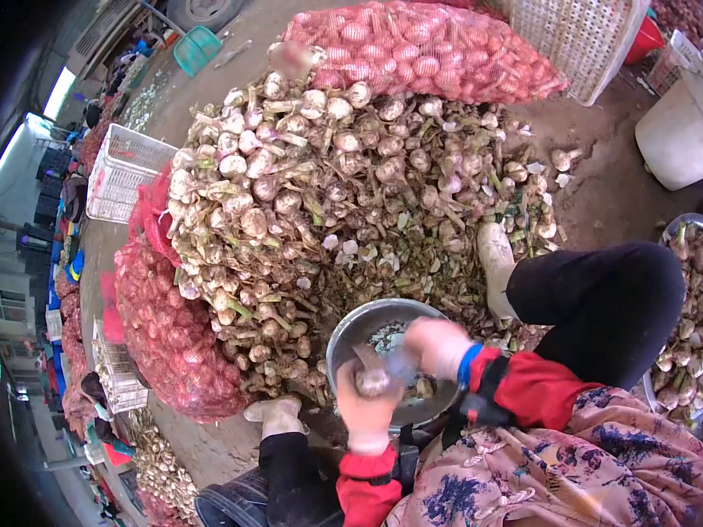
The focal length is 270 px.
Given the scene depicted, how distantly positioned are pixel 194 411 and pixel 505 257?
1003 millimetres

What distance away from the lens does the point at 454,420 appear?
13.49 inches

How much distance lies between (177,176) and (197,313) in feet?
1.44

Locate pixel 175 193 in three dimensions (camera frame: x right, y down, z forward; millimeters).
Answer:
(-334, -130, 419)

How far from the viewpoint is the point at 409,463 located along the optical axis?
1.021 feet

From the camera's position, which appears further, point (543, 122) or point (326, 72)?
point (543, 122)

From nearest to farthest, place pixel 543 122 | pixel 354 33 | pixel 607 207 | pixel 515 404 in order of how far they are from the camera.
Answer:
pixel 515 404
pixel 354 33
pixel 607 207
pixel 543 122

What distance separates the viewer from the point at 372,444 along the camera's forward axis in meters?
0.31

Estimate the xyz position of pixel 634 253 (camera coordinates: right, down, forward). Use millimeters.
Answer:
(328, -16, 188)

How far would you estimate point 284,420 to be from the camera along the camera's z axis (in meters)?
0.64

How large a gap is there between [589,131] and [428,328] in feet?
2.68

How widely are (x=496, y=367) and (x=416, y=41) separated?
2.024ft

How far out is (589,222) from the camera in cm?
53.2

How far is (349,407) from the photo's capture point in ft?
1.10

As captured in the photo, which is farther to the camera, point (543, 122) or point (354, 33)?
point (543, 122)

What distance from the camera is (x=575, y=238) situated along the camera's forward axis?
548 millimetres

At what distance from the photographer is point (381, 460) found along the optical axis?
297 millimetres

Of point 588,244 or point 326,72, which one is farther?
point 588,244

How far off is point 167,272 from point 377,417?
70.0 centimetres

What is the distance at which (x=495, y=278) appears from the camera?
20.60 inches

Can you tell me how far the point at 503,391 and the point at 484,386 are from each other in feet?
0.11

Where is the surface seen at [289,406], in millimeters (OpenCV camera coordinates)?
(-198, 418, 716)

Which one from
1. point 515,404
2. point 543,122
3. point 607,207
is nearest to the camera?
point 515,404
